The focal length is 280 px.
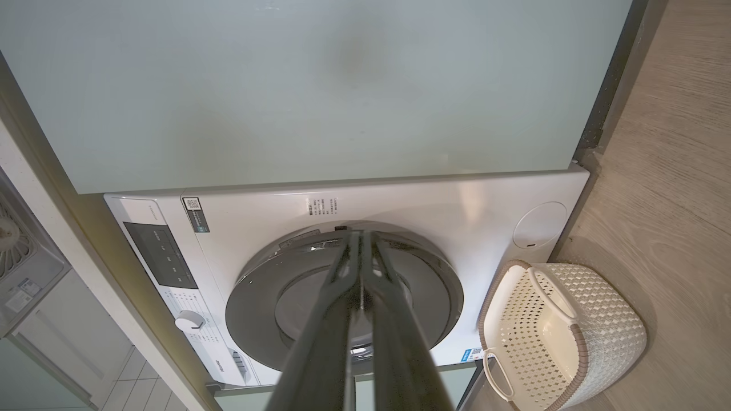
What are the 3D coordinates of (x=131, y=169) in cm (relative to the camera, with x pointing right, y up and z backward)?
(-31.7, 4.9, -37.2)

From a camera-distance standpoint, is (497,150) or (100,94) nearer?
(100,94)

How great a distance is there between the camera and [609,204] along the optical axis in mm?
469

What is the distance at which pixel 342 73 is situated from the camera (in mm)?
344

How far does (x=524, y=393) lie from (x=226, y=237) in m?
0.647

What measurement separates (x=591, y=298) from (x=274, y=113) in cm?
54.7

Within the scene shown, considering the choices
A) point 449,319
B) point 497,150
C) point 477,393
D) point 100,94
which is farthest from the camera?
point 477,393

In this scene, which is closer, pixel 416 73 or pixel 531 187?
pixel 416 73

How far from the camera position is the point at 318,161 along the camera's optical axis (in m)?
0.398

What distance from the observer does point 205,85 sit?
33.2 centimetres

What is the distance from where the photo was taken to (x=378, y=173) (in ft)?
1.376

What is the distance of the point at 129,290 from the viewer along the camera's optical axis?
0.476 metres

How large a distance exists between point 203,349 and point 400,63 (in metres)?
0.700

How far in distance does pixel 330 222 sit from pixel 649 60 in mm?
549

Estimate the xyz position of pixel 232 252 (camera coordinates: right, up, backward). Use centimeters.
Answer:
(-21.9, -7.9, -46.6)

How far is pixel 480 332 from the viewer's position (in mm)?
648

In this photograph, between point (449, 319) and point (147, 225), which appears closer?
point (147, 225)

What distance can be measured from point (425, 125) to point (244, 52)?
0.805 ft

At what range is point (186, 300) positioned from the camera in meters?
0.527

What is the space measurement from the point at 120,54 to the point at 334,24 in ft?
0.810

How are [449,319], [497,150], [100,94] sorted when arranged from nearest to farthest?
[100,94]
[497,150]
[449,319]

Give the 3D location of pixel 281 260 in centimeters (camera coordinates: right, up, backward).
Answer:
(-13.2, -9.0, -45.2)

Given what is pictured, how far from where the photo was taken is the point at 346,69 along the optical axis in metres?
0.342
